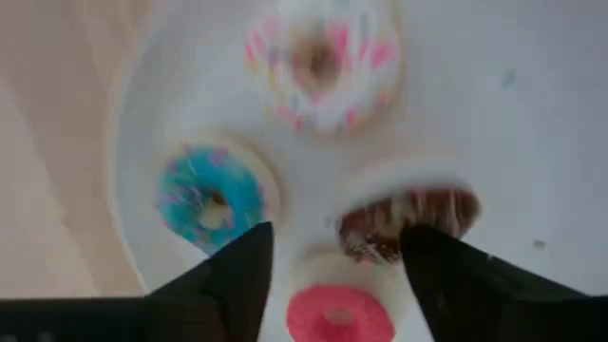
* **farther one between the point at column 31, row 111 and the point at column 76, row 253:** the point at column 76, row 253
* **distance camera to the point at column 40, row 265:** 0.17 m
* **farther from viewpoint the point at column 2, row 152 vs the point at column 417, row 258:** the point at column 2, row 152
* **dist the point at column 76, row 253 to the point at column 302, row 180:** 0.13 m
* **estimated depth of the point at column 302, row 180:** 0.13 m
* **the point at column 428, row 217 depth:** 0.11 m
